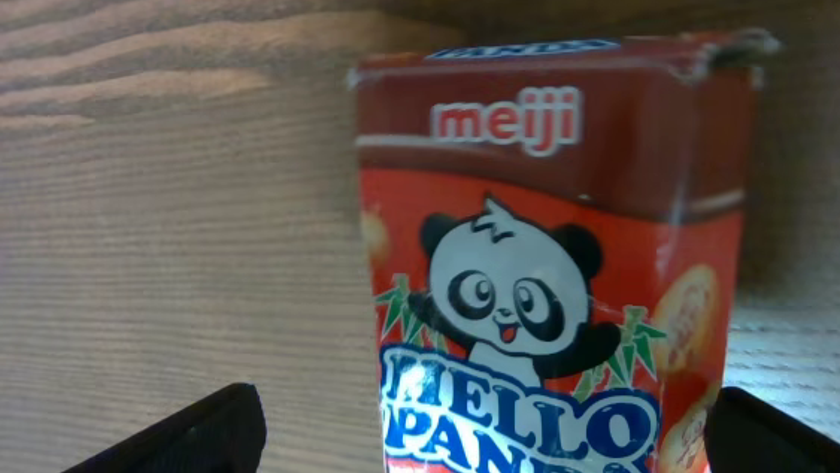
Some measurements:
fingertips to the Hello Panda box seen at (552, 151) under 0.1 m?
=> Yes.
